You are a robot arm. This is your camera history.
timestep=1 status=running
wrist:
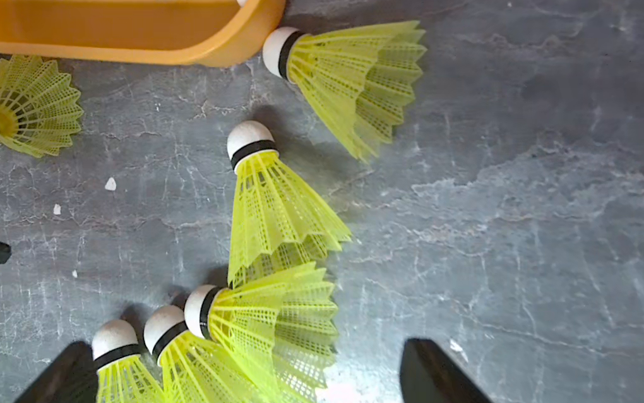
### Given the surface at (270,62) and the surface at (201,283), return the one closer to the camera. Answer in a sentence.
I'd say the surface at (270,62).

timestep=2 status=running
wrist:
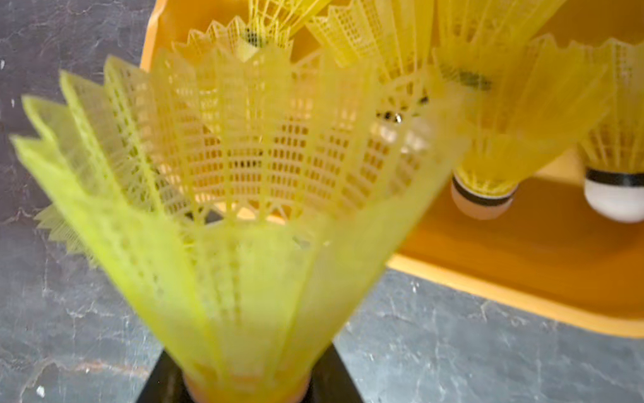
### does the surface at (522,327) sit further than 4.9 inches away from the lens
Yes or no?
Yes.

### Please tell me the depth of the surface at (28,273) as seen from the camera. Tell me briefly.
10.6 inches or so.

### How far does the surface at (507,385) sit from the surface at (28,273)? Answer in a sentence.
They're about 11.4 inches apart.

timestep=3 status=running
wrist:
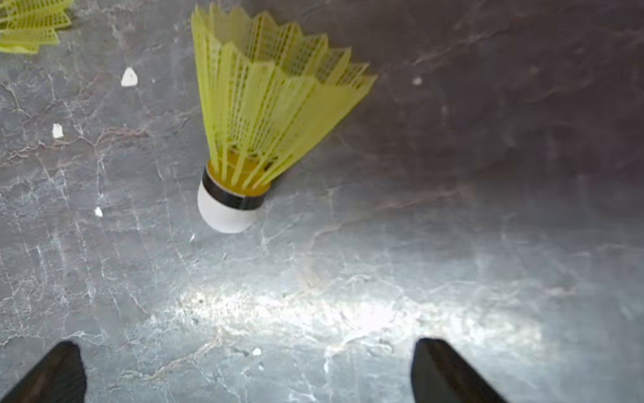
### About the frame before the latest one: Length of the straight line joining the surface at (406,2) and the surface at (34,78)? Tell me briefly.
approx 9.9 inches

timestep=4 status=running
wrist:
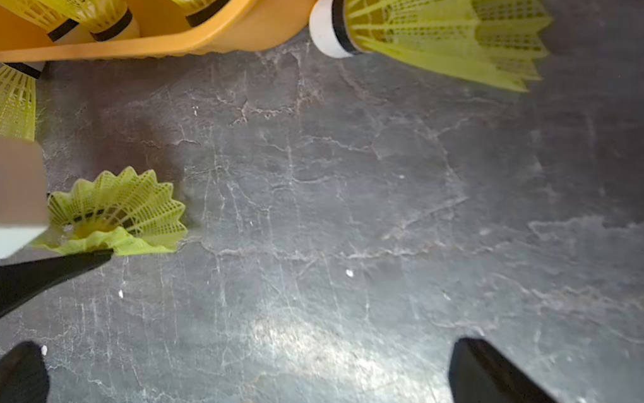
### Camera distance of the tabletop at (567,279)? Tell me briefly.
Around 6.5 inches.

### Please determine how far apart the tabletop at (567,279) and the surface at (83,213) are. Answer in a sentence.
I get 8.5 inches.

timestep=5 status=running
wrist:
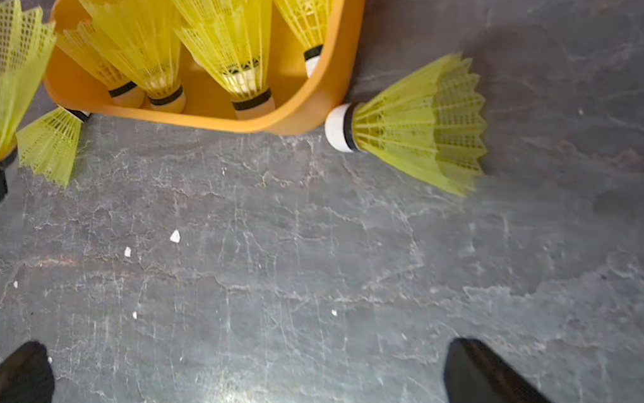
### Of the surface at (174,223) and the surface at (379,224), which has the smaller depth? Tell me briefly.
Should be the surface at (379,224).

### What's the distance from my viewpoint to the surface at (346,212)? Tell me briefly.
About 10.4 inches from the camera.

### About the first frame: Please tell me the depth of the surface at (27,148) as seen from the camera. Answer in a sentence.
The surface at (27,148) sits about 9.8 inches away.

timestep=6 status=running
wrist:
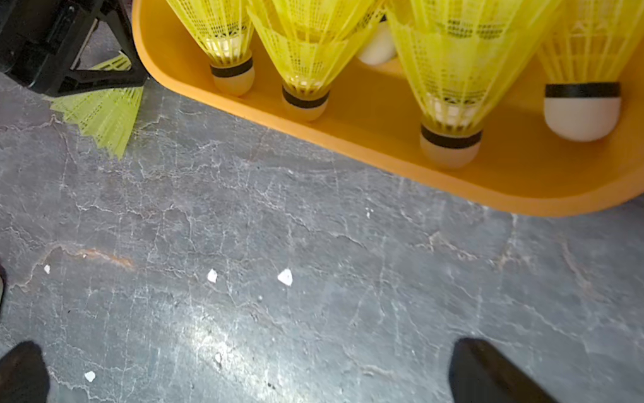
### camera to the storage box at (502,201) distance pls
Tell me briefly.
Looks like 6.5 inches.

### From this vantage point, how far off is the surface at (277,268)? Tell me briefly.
Roughly 10.1 inches.

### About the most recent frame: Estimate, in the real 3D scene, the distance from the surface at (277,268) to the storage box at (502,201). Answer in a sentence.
That's roughly 5.3 inches.

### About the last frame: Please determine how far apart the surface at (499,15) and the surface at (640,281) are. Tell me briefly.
Around 5.2 inches.

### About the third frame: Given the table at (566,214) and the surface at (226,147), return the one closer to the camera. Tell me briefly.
The surface at (226,147).

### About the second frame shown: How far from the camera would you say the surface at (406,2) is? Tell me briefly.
Roughly 7.4 inches from the viewpoint.

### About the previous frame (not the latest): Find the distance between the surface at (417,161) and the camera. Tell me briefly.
8.2 inches from the camera.

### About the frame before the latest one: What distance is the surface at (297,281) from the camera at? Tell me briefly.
About 10.7 inches.

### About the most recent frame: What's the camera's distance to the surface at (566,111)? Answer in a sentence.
The camera is 7.8 inches from the surface at (566,111).

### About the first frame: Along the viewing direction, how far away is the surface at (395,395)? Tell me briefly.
9.7 inches, roughly.

